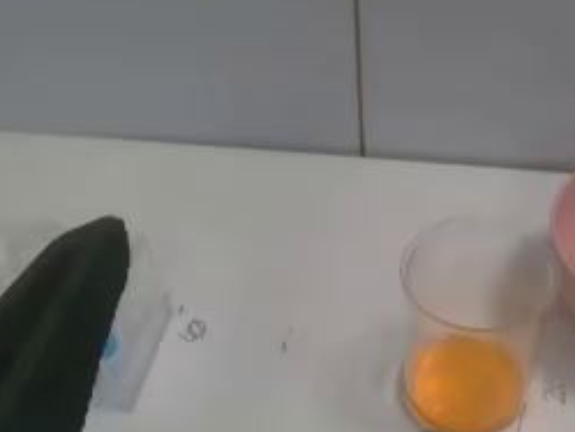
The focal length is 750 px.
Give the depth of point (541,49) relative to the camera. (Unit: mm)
512 millimeters
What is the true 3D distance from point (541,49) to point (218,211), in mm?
261 millimeters
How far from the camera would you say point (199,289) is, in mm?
525 millimeters
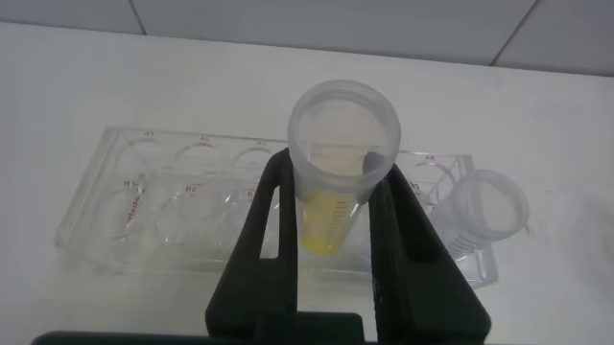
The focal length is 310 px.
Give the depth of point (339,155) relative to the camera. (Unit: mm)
104 millimeters
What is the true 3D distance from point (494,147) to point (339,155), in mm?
261 millimeters
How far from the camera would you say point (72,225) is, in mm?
243 millimeters
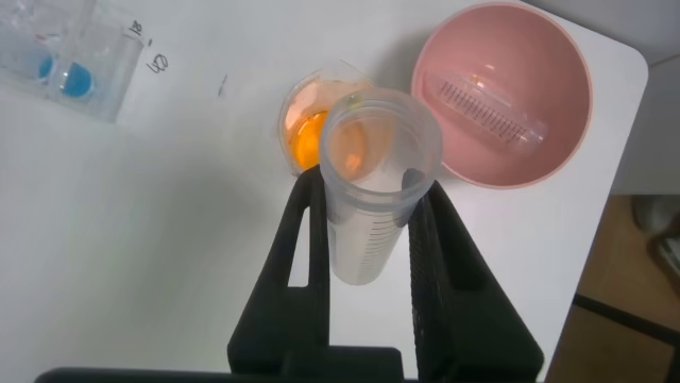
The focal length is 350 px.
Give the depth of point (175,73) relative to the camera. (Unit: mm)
324 millimeters
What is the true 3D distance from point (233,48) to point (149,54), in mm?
79 millimeters
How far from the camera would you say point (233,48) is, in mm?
328 millimeters
